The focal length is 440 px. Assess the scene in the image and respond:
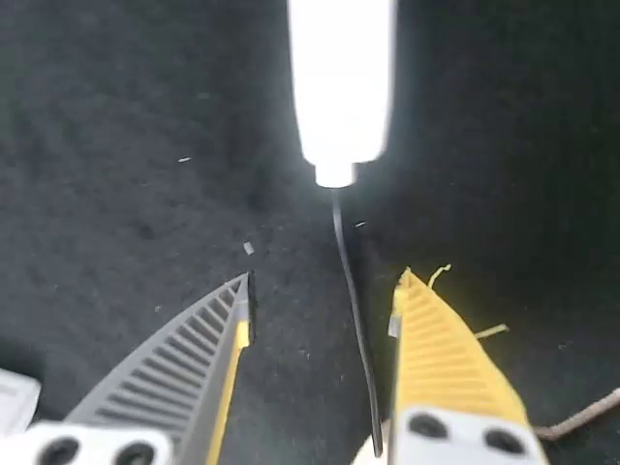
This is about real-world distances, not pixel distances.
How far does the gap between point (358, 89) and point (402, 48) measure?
4.0 cm

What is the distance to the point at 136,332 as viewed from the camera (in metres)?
0.165

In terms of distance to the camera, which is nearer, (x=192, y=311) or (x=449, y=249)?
(x=192, y=311)

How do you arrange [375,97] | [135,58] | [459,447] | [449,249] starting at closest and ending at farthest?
[459,447] → [375,97] → [135,58] → [449,249]

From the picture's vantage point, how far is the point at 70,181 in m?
0.144

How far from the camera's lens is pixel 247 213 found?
148 mm

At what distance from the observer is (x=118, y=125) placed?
0.452 feet

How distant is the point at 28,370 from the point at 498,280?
17.9cm

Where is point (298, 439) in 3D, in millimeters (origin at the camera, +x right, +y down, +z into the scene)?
(0, 89, 184)

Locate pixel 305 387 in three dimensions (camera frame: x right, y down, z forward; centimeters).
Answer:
(0.3, 6.3, 17.4)

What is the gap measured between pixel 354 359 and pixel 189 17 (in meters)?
0.130

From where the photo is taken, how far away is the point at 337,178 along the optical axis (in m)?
0.110

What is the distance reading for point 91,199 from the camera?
0.146 m

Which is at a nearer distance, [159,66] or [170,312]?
[159,66]

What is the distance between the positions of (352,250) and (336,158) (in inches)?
2.08

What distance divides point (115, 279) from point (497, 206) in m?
0.133

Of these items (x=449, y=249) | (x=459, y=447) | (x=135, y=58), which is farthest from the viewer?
(x=449, y=249)

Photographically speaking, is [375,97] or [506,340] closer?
[375,97]

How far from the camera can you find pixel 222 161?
14.2 cm

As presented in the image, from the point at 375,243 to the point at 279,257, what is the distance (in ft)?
0.110

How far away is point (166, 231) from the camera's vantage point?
5.93 inches

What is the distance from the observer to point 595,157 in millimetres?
139

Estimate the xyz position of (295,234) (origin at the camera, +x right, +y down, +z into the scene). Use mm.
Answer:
(-1, 3, 151)
